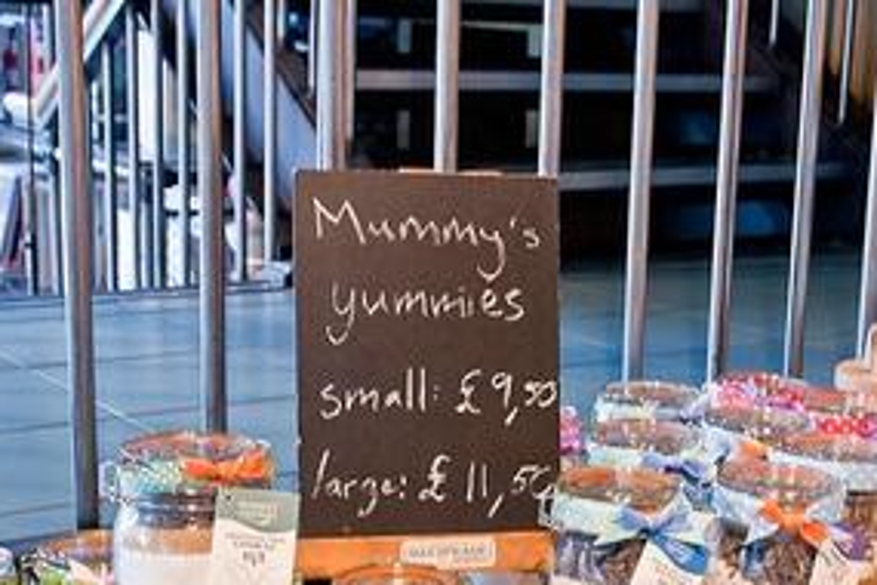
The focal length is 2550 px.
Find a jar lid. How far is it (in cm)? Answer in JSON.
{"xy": [192, 463], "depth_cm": 176.2}
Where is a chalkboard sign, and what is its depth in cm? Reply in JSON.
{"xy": [426, 352], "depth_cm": 191.7}
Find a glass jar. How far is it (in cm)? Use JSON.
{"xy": [764, 583], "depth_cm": 182.9}
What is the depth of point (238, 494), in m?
1.734
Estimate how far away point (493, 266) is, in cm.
193.4
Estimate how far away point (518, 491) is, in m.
1.964
